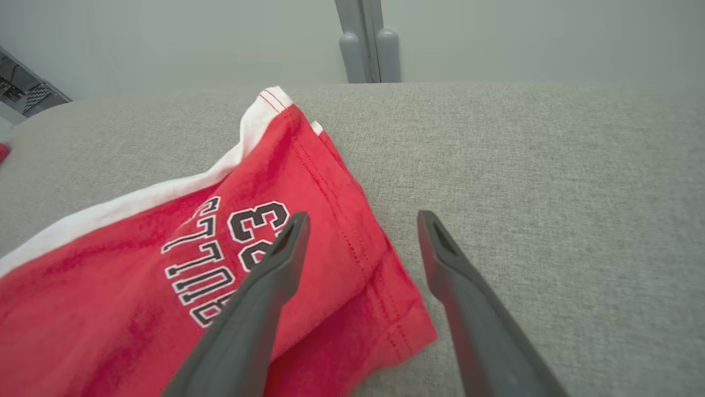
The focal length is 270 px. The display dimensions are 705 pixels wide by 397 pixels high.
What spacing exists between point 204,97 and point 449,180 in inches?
9.57

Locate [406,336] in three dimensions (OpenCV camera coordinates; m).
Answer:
(0.023, 0.058, 0.114)

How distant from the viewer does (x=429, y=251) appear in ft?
0.30

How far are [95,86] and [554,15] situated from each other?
43.72 inches

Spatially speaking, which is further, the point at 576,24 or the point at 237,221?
the point at 576,24

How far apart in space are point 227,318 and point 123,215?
5.12 inches

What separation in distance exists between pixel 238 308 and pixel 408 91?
20.0 centimetres

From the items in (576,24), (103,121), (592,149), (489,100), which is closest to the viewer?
(592,149)

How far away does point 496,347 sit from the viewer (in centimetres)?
5.9

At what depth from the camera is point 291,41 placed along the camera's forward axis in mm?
527

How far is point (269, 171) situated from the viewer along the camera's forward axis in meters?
0.16

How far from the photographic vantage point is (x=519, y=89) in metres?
0.20

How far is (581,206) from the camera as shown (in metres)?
0.14

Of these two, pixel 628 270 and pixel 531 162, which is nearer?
pixel 628 270

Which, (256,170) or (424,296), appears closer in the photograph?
(424,296)

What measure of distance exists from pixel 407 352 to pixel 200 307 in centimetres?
9.1

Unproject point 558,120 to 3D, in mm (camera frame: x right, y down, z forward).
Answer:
(133, -50, 172)

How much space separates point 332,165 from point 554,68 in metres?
0.52

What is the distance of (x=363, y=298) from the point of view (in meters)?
0.12

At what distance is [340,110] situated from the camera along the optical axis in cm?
21.4

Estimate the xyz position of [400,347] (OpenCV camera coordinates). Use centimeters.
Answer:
(2.0, 6.2, 11.3)

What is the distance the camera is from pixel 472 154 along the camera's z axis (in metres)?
0.17

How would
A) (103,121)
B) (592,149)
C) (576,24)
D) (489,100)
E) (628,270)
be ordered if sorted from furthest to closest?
(576,24) > (103,121) > (489,100) > (592,149) > (628,270)
